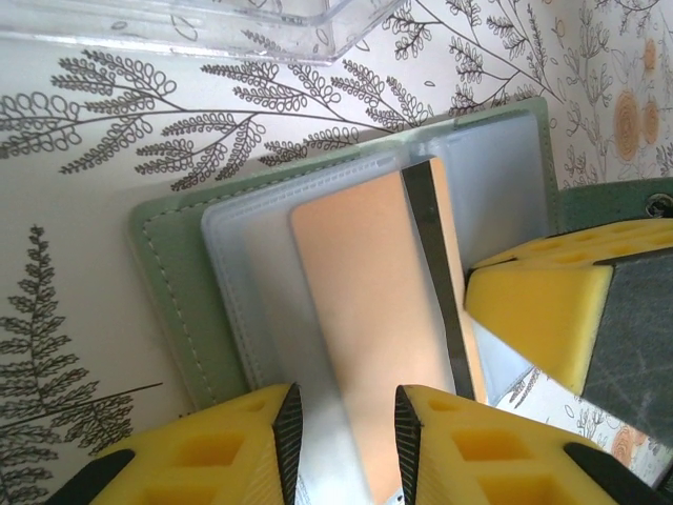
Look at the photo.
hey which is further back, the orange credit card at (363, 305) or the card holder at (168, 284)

The orange credit card

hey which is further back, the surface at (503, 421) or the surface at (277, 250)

The surface at (277, 250)

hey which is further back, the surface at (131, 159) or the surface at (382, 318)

The surface at (382, 318)

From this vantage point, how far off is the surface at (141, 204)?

Roughly 79 mm

